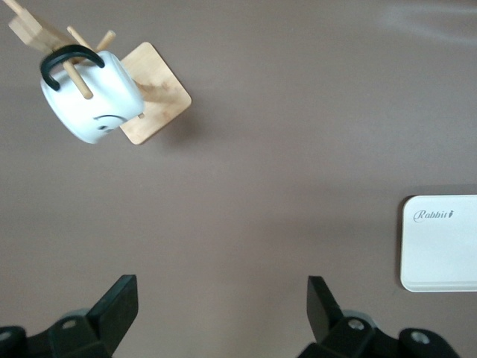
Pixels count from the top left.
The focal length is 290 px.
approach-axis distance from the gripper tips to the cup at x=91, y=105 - 176 millimetres
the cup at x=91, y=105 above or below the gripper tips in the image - above
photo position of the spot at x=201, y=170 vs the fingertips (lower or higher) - higher
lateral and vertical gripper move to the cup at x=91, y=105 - 161 millimetres to the left; 135 millimetres up
